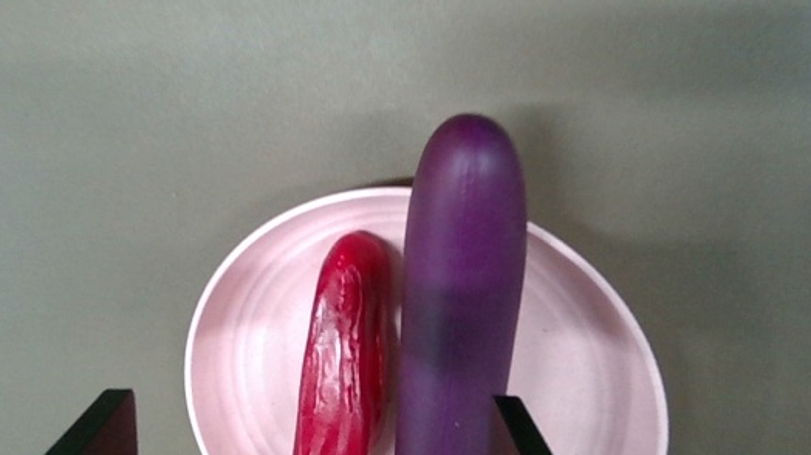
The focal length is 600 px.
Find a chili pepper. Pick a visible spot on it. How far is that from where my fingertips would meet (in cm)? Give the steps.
Where the fingertips would meet: at (313, 430), depth: about 16.4 cm
Chili pepper: at (339, 384), depth: about 23.7 cm
Ahead = object depth - fingertip depth = 23.7 - 16.4 = 7.3 cm
Right of the fingertips: about 0.6 cm
Down from the fingertips: about 0.9 cm
Distance = sqrt(ahead^2 + right^2 + down^2) = sqrt(7.3^2 + 0.6^2 + 0.9^2) = 7.4 cm
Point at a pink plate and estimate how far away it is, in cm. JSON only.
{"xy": [240, 353], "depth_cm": 27.4}
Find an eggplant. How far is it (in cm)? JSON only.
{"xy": [455, 338], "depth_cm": 19.3}
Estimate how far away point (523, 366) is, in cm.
24.8
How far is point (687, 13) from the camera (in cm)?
20.9
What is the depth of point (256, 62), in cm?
25.2
